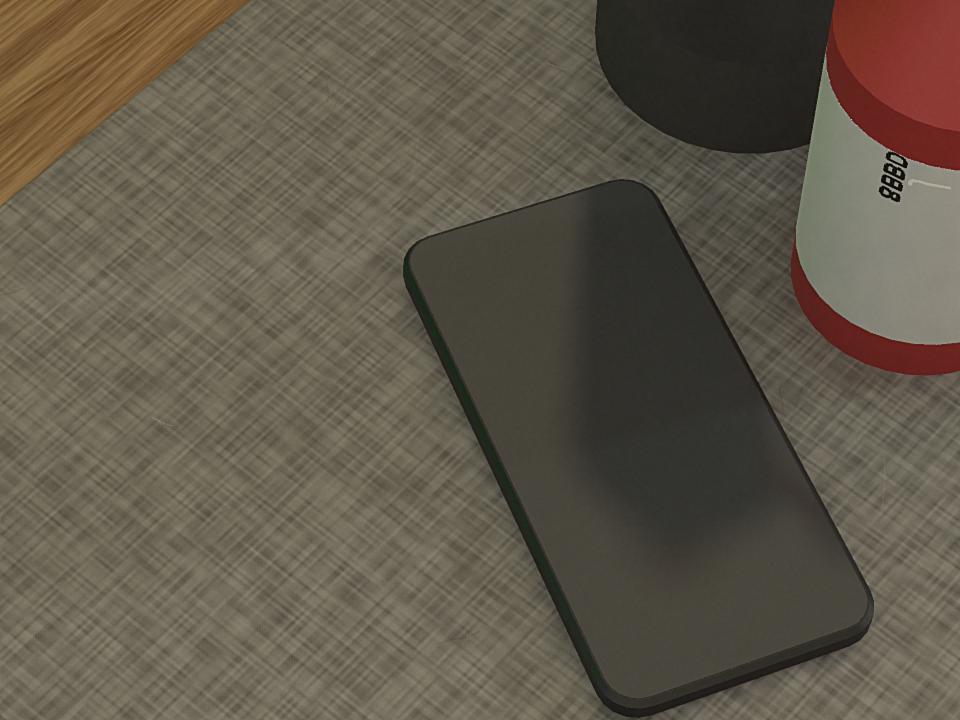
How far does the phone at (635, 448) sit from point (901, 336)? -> 8.0 centimeters.
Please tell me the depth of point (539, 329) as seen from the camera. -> 81.0 centimeters.
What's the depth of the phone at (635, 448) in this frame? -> 78.8 centimeters.
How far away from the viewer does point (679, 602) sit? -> 76.1 centimeters.
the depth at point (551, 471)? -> 78.4 centimeters.
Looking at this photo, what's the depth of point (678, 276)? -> 82.1 centimeters.
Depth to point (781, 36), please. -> 81.4 centimeters.
